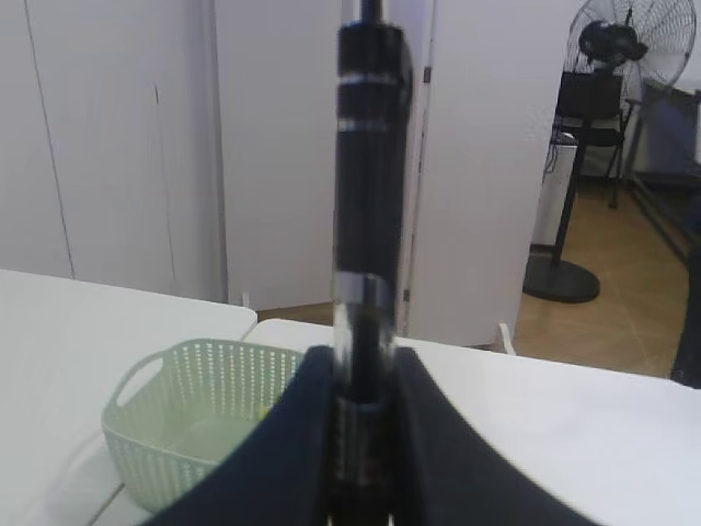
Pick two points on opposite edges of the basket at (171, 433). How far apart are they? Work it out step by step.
Actual size: about 16.1 cm
Opposite edges: (117, 469), (252, 344)
Size in the image = sqrt((252 - 117)^2 + (469 - 344)^2) = 184 px
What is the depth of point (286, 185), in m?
1.837
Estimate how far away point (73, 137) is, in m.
1.154
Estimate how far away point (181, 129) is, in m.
1.547
